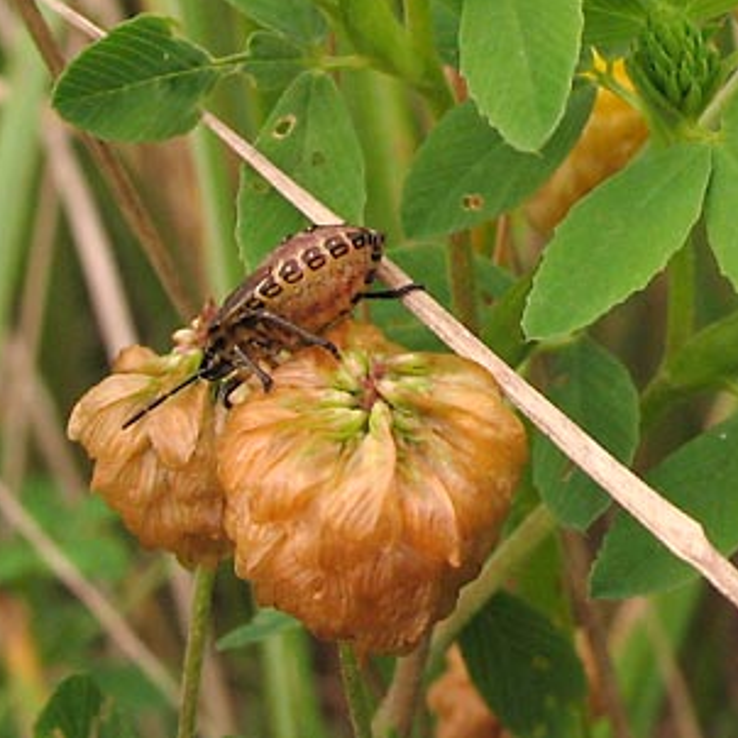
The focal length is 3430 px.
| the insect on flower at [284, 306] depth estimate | 5 inches |
